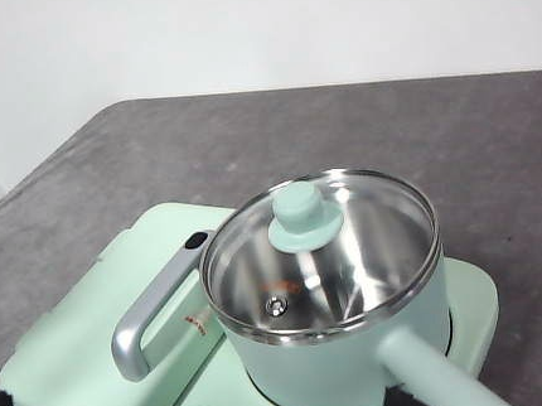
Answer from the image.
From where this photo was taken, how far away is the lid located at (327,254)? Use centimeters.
37.0cm.

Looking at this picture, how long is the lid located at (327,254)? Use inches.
6.1in.

